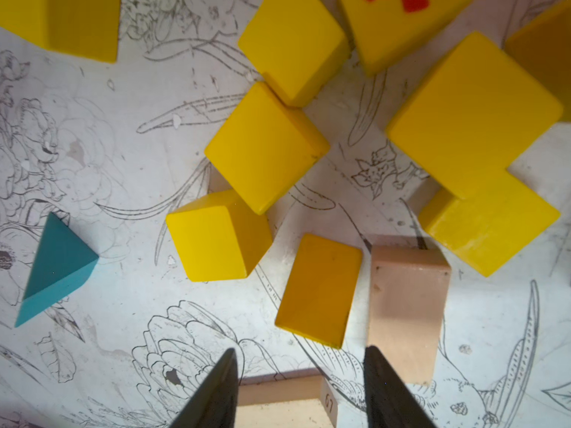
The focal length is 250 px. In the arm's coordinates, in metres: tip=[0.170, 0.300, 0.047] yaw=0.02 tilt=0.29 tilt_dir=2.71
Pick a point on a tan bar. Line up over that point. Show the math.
Tan bar: pixel (282, 404)
Where the gripper would land: (308, 339)
Gap right in the image ≈ -0.018 m
Gap up in the image ≈ -0.064 m
Image right, in the arm's axes = (cos(yaw), sin(yaw)) = (cos(0.02), sin(0.02)) = (1.000, 0.020)
Image up, in the arm's axes = (-sin(yaw), cos(yaw)) = (-0.020, 1.000)
Move = gap right * image right + gap up * image up = -0.018 * (1.000, 0.020) + (-0.064) * (-0.020, 1.000) = (-0.017, -0.064) m
Target = tip + move = (0.170, 0.300) + (-0.017, -0.064) = (0.153, 0.236) m
Distance to move = sqrt((-0.017)^2 + (-0.064)^2) = 0.066 m
Lined up before the move (within 0.02 m)? 0.066 >= 0.02, so no
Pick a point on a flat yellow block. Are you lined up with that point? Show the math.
Flat yellow block: pixel (319, 289)
Where the gripper would land: (308, 339)
Gap right in the image ≈ 0.002 m
Gap up in the image ≈ 0.015 m
Image right, in the arm's axes = (cos(yaw), sin(yaw)) = (cos(0.02), sin(0.02)) = (1.000, 0.020)
Image up, in the arm's axes = (-sin(yaw), cos(yaw)) = (-0.020, 1.000)
Move = gap right * image right + gap up * image up = 0.002 * (1.000, 0.020) + 0.015 * (-0.020, 1.000) = (0.002, 0.015) m
Target = tip + move = (0.170, 0.300) + (0.002, 0.015) = (0.172, 0.315) m
Distance to move = sqrt(0.002^2 + 0.015^2) = 0.015 m
Lined up (within 0.02 m)? 0.015 < 0.02, so yes
